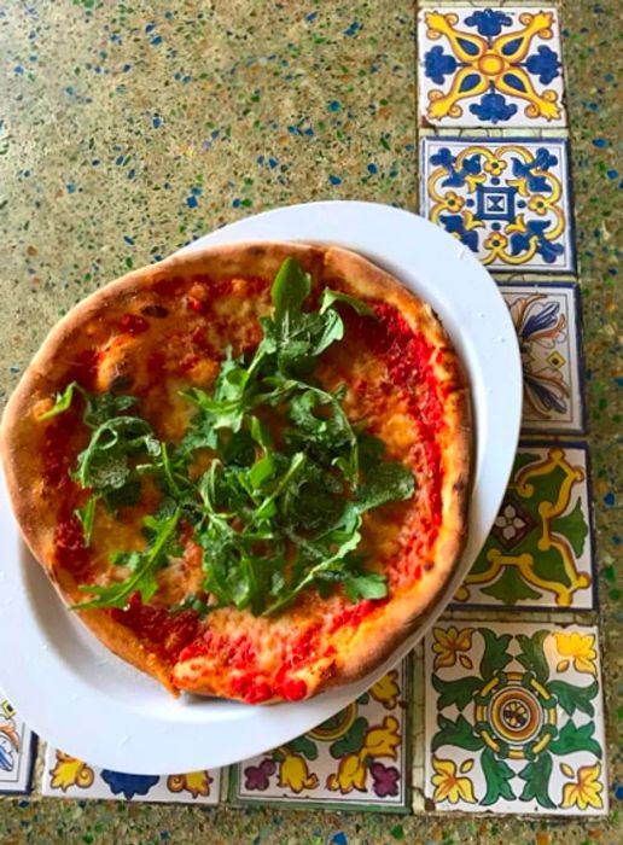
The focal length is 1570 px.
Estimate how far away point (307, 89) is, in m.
1.051
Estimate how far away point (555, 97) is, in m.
1.031
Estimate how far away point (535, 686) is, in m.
0.919
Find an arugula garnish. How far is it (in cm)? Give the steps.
Pixel: (248, 472)
Endpoints: (77, 606), (374, 316)
Size in pixels = sqrt((374 - 77)^2 + (606 - 316)^2) = 415 px
Physical size ≈ 23.8 cm
Depth = focal length * physical size / size in pixels = 1570 * 23.8 / 415 = 90.0 cm
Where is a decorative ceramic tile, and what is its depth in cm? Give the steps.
Pixel: (514, 720)
Endpoints: (481, 623), (548, 811)
Size in pixels = sqrt((548 - 481)^2 + (811 - 623)^2) = 200 px
Physical size ≈ 11.7 cm
Depth = focal length * physical size / size in pixels = 1570 * 11.7 / 200 = 91.8 cm
